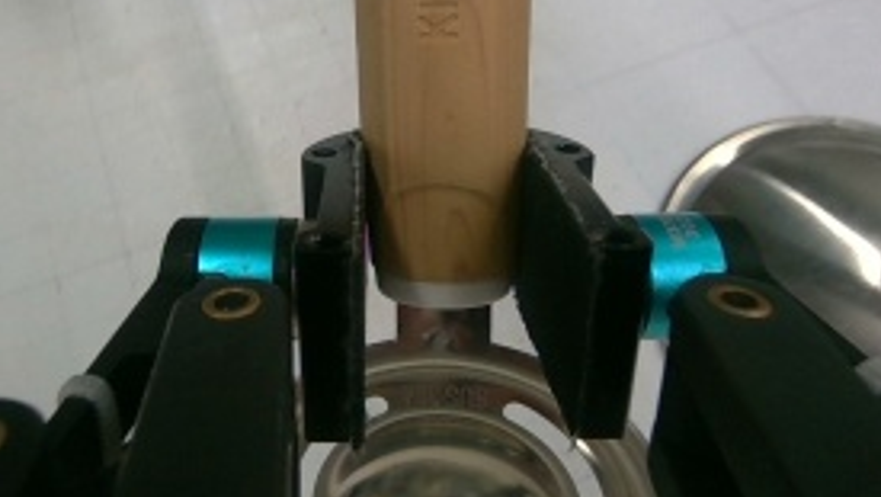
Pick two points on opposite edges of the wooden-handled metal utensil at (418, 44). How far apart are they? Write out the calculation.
True span ≈ 2.3 cm
Edge pixels: (357, 44), (526, 44)
Apparent span = 526 − 357 = 169 px
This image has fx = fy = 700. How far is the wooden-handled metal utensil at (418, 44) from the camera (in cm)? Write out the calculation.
Distance from the camera = focal length × true span / apparent span = 700 × 2.3 / 169 = 9.5 cm
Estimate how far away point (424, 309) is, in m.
0.101
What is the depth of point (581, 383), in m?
0.076
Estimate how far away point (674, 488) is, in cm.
6.8
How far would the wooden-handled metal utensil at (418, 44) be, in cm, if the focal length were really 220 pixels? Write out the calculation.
Distance from the camera = focal length × true span / apparent span = 220 × 2.3 / 169 = 3.0 cm
